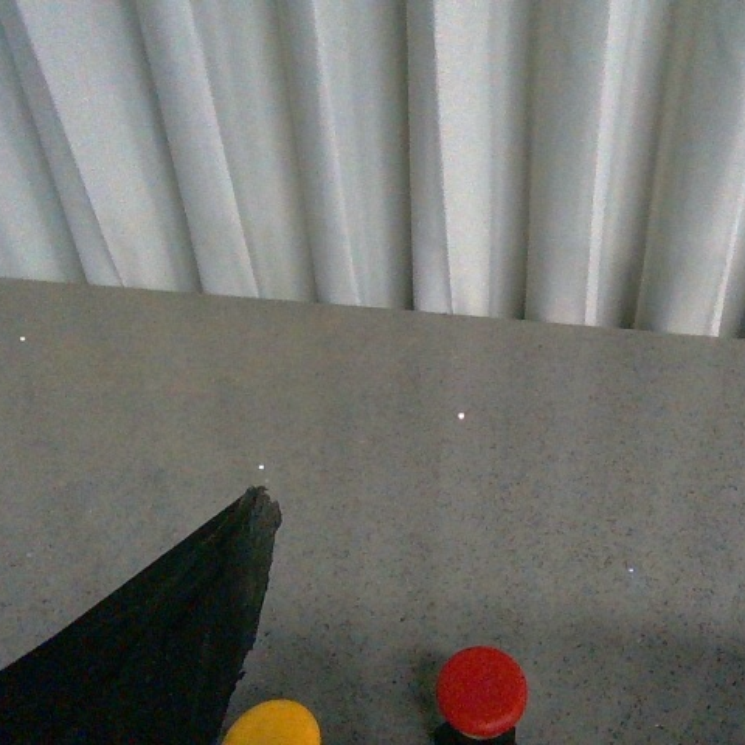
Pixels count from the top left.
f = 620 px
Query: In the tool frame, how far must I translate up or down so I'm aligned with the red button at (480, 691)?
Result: down by 164 mm
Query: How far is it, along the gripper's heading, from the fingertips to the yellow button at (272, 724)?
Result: 65 mm
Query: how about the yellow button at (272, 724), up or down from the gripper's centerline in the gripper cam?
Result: down
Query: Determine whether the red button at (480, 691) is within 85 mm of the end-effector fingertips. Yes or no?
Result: no
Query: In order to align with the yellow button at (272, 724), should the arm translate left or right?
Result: left
